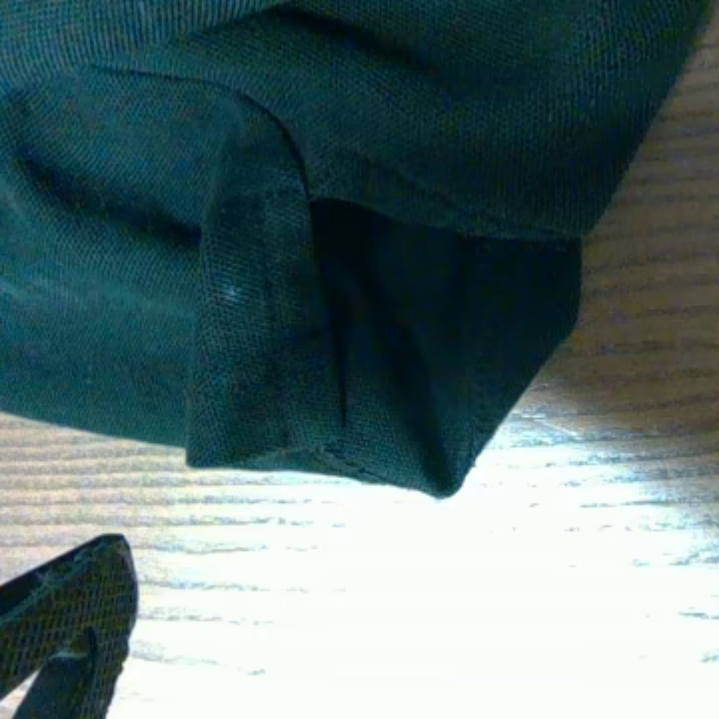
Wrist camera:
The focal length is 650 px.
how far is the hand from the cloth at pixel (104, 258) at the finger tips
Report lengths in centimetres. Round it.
Distance is 10 cm.
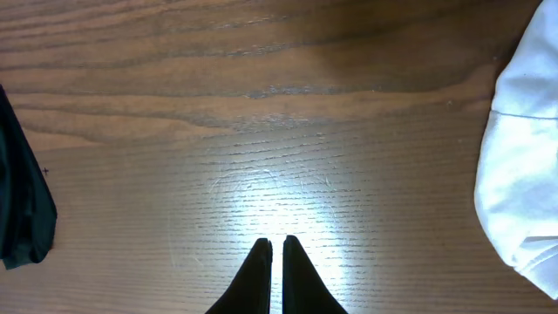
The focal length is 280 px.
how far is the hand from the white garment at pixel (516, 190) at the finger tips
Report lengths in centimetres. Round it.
Distance is 15 cm.
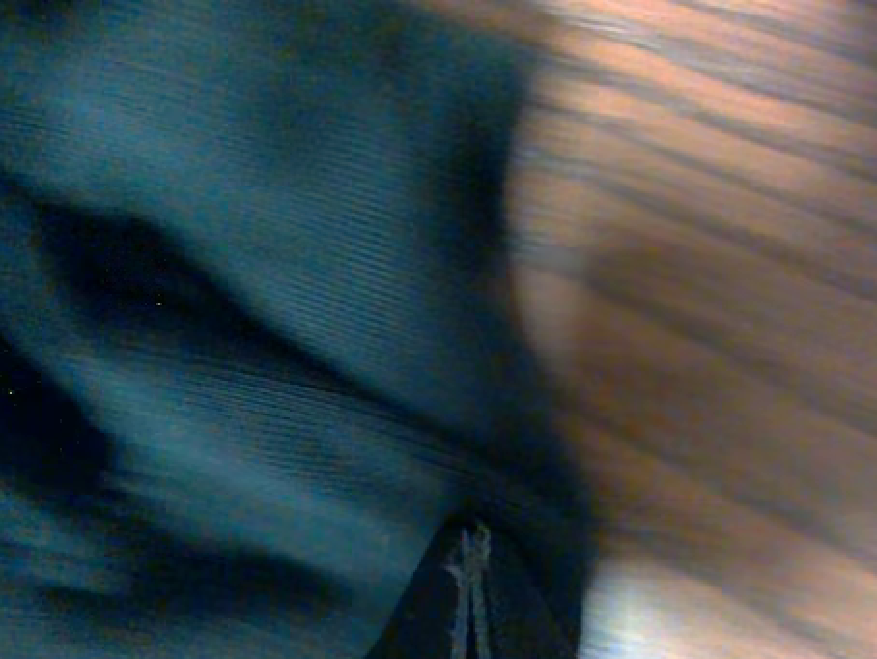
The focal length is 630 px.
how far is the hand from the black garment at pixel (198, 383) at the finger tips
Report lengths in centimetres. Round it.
Distance is 6 cm.
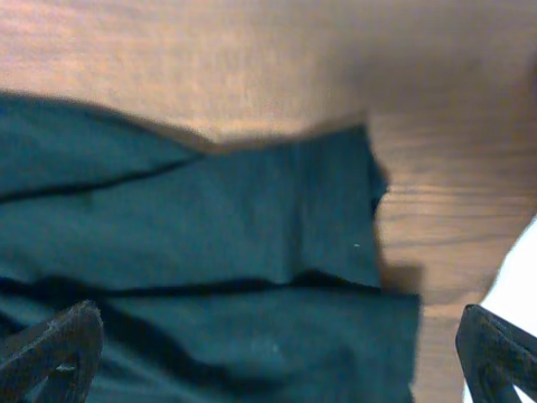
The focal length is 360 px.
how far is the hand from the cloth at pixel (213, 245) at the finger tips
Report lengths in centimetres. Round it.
Distance is 16 cm.
